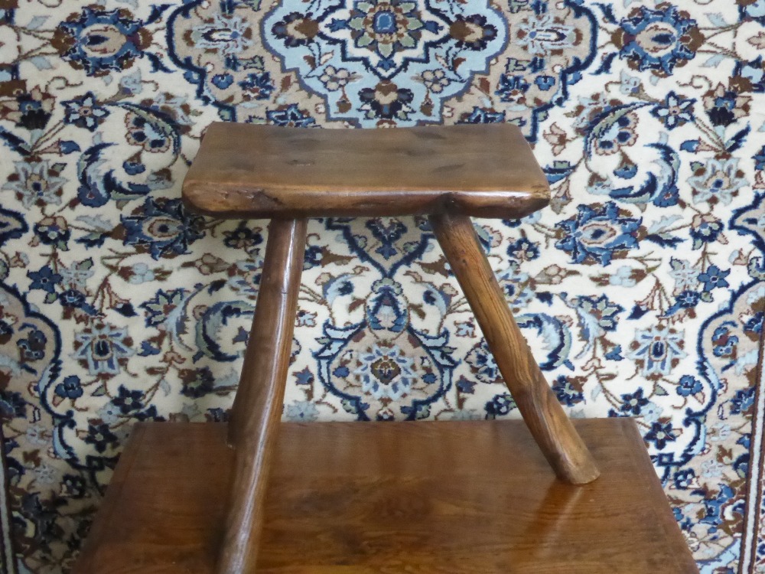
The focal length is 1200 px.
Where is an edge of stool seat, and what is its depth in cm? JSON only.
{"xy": [366, 171], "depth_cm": 105.6}
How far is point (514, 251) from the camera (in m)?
1.27
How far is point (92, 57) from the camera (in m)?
1.19
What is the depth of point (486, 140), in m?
1.12
